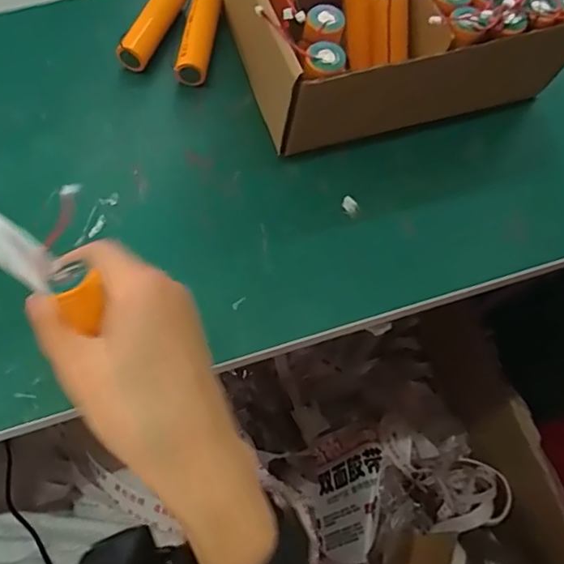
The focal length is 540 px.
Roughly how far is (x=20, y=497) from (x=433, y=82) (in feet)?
1.395

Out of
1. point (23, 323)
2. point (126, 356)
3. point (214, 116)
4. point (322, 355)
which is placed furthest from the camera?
point (322, 355)

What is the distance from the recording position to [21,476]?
423mm

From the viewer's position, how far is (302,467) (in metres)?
0.787

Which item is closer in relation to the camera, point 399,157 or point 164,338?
point 164,338

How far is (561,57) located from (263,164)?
199 mm

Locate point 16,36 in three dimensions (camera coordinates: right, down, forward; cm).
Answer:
(-19.5, -18.1, 36.8)

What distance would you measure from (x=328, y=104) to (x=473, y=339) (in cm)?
63.0

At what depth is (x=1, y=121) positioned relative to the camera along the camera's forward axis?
0.345 meters

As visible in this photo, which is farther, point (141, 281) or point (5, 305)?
point (5, 305)

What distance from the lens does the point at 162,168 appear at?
343mm

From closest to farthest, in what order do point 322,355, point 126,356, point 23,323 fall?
point 126,356 → point 23,323 → point 322,355

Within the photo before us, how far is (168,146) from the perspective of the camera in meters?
0.351

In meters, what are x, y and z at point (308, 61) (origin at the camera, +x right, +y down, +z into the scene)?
(0.014, -0.121, 0.294)

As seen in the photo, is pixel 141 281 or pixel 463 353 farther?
pixel 463 353

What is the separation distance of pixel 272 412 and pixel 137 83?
541 mm

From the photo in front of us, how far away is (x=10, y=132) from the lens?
343 mm

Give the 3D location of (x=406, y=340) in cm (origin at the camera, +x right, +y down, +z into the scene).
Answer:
(19.5, 9.2, 90.4)

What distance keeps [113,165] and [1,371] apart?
14.4 cm

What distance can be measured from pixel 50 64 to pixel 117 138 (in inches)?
3.28

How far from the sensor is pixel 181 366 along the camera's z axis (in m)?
0.205

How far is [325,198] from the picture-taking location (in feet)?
1.146

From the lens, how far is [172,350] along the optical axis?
8.09 inches
